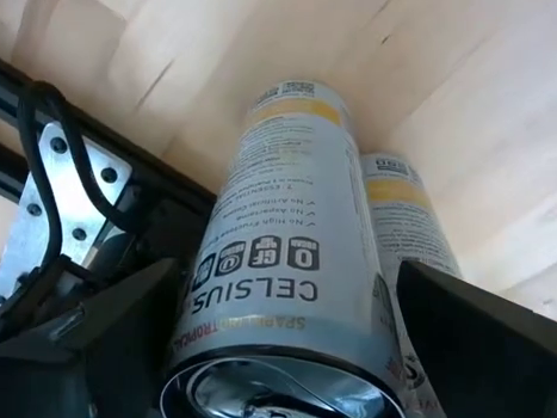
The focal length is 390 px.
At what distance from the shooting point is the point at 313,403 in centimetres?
8.4

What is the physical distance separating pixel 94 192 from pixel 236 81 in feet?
0.32

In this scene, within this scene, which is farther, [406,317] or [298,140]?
[298,140]

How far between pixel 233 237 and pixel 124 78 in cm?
14.7

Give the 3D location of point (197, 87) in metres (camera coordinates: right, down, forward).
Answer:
(-0.044, -0.066, 0.206)

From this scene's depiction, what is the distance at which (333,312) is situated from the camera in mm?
84

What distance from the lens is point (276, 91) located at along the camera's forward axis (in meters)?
0.19

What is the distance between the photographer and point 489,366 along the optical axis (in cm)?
7.3

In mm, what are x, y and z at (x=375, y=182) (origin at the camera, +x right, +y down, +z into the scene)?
(45, -13, 189)

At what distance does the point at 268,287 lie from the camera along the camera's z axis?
0.09m

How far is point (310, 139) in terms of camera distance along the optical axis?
0.14 metres

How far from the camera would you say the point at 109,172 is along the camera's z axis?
0.21 m

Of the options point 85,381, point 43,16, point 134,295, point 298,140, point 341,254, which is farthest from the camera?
point 43,16

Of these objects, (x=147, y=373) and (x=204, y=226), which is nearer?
(x=147, y=373)

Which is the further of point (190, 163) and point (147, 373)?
point (190, 163)

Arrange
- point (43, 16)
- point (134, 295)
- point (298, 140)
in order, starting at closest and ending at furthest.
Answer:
point (134, 295), point (298, 140), point (43, 16)

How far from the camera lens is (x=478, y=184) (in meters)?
0.23

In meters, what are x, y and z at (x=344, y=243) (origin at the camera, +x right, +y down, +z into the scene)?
(0.017, 0.009, 0.103)

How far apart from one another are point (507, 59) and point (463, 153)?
50mm

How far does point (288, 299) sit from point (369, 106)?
152mm

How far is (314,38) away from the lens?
19.1 cm

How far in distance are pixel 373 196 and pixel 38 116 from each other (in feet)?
0.58

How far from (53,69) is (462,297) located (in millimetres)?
223
